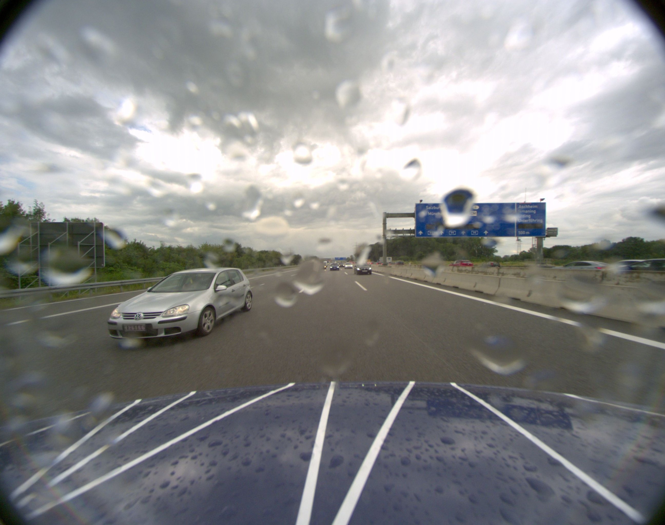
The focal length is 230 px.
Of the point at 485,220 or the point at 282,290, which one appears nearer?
the point at 282,290

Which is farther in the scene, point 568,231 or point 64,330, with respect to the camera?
point 568,231

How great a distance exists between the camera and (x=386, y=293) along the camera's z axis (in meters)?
12.0

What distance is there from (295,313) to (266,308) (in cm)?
183

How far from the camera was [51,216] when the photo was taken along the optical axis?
77.5ft

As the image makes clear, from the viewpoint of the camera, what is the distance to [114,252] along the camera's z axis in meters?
29.4

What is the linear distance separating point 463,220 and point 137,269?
1923 inches

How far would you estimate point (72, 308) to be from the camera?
32.7 feet

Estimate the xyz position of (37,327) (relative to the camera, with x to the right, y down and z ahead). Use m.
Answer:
(-8.86, 1.86, 6.98)

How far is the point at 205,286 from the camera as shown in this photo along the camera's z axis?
756cm

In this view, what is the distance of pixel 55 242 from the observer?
14.7 metres

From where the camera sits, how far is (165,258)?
39.1 m

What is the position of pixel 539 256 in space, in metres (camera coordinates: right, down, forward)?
(35.73, -1.53, 40.65)

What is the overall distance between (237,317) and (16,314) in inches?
369

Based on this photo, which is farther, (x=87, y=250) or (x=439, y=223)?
(x=439, y=223)

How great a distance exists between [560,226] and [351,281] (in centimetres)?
4084

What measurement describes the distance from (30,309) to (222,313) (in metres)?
11.3

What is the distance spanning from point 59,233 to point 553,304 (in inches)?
1036

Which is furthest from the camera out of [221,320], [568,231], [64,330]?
[568,231]

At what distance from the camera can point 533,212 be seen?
38566 mm

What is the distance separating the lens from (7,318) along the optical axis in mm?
8435

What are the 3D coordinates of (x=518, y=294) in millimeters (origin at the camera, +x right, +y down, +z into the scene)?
(6589, 1064, 8320)

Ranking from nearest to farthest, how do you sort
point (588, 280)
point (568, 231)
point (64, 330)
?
point (64, 330)
point (588, 280)
point (568, 231)
